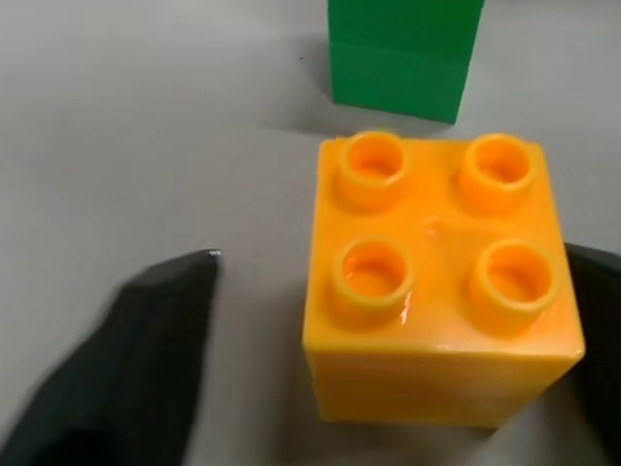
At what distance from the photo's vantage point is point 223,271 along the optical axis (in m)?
0.11

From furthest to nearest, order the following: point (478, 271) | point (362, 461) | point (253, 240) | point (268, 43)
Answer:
point (268, 43) → point (253, 240) → point (362, 461) → point (478, 271)

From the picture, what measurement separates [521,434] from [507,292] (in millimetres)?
34

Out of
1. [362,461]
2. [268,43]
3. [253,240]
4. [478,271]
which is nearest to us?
[478,271]

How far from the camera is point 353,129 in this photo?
128 mm

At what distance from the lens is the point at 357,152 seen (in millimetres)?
77

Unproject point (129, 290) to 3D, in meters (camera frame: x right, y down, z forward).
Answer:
(-0.027, 0.009, 0.079)

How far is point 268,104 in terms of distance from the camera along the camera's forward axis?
0.438 ft

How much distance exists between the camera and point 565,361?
64 millimetres

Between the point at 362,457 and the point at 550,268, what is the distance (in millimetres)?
46

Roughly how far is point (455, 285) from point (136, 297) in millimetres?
46

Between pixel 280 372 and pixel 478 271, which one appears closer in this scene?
pixel 478 271

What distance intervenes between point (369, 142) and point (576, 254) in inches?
1.69

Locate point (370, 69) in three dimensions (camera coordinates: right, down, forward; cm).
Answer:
(1.4, -3.8, 12.0)

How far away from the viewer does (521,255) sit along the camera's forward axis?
0.216 feet

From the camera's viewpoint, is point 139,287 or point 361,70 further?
point 361,70

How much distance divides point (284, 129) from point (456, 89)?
42 mm

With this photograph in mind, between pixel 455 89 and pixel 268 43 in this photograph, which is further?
pixel 268 43

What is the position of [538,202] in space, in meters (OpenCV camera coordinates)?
(0.034, -0.005, 0.075)

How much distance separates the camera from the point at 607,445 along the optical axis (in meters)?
0.07

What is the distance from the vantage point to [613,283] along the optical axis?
79mm

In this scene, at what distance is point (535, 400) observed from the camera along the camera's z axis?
8.8 centimetres

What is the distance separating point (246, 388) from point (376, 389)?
0.03 m
